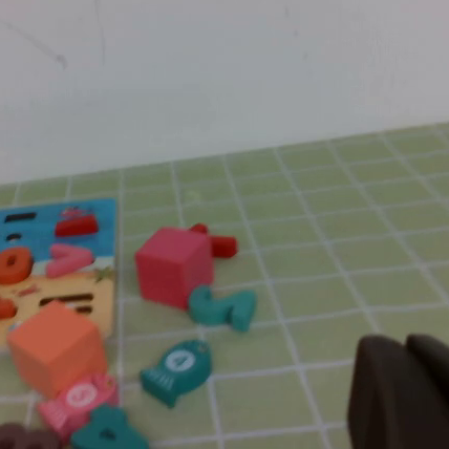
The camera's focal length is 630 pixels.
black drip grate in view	No
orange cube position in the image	[54, 349]
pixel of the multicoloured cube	Not in frame
